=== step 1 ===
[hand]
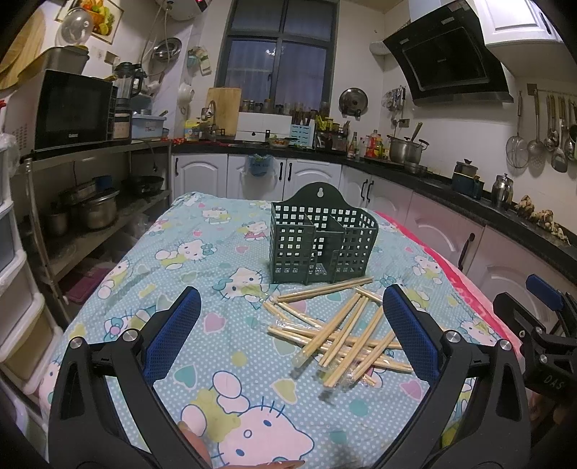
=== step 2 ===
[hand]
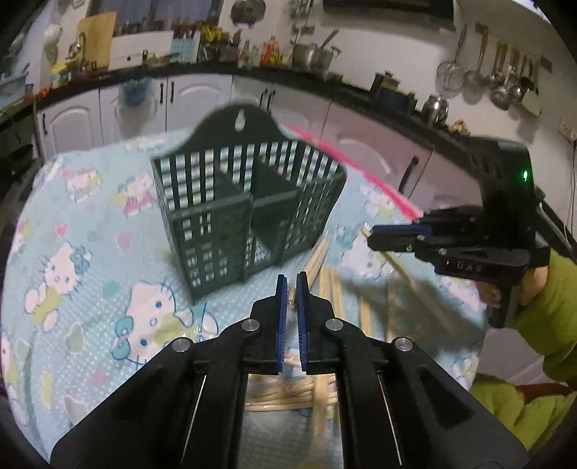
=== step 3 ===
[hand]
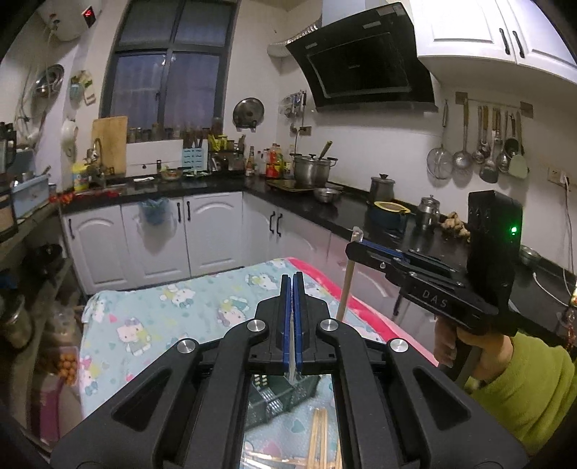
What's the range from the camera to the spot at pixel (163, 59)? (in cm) About 130.0 centimeters.
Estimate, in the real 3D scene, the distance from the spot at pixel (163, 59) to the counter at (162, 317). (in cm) About 208.4 centimeters.
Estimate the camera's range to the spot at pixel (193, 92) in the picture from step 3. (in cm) About 157.2 centimeters.
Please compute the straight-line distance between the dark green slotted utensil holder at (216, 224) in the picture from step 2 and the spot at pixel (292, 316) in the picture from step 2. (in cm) About 11.6 centimeters.
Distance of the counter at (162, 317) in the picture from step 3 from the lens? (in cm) About 48.9 centimeters.
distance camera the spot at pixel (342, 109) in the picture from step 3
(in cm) About 135.4 centimeters.
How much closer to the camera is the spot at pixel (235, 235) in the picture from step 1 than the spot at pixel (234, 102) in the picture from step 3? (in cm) 118.7 centimeters.
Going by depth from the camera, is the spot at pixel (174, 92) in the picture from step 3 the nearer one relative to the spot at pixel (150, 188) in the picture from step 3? Nope.
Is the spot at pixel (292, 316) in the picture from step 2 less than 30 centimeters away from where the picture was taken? Yep.
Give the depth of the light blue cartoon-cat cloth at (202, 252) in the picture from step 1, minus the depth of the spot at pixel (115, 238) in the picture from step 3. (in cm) -62.9 centimeters.
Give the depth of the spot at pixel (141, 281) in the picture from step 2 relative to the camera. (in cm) About 19.1 centimeters.
